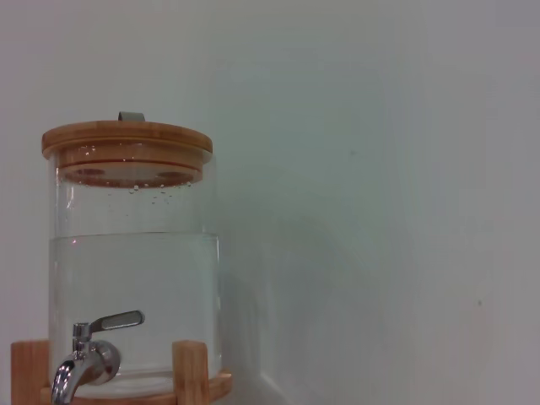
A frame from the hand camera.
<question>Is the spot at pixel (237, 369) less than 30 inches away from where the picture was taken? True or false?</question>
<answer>True</answer>
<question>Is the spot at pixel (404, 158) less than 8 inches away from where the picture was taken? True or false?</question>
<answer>False</answer>
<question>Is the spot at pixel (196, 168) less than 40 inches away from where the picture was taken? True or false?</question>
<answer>True</answer>
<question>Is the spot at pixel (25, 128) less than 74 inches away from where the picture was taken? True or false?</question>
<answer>True</answer>
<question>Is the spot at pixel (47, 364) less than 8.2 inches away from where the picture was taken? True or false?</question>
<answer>False</answer>
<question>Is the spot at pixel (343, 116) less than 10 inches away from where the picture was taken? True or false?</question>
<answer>False</answer>
